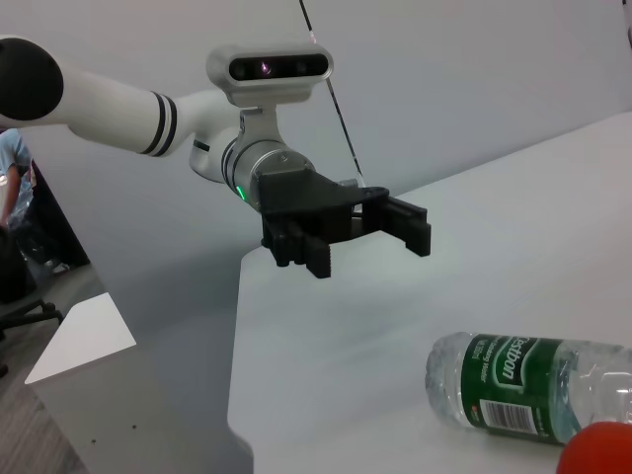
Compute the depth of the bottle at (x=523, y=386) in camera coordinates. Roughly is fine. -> It's about 342 millimetres away.
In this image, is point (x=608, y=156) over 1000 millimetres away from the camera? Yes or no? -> No
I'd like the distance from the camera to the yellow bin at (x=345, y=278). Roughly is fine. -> I can't find the yellow bin in this picture.
